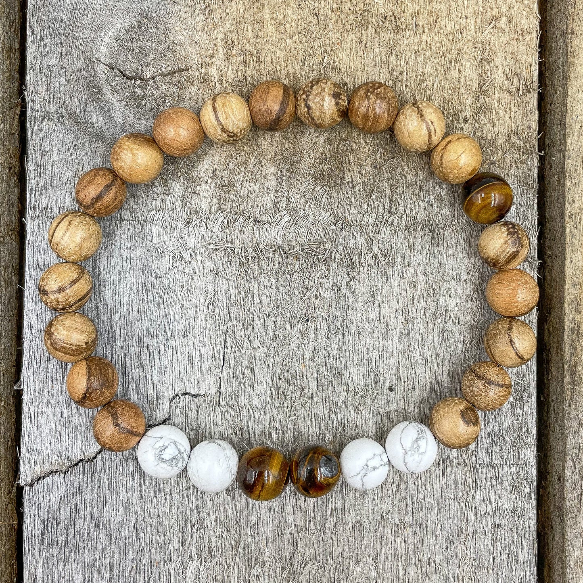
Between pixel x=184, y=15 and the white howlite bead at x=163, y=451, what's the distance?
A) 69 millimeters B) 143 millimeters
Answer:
A) 69 millimeters
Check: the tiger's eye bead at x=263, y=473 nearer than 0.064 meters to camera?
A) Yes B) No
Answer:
B) No
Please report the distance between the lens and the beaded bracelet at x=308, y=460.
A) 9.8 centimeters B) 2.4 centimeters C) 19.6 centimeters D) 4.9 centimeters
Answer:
A) 9.8 centimeters
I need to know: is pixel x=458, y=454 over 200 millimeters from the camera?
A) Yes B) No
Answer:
B) No
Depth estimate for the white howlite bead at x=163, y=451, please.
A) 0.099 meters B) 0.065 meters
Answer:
A) 0.099 meters
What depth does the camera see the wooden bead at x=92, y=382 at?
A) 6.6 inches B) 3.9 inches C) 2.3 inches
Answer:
B) 3.9 inches
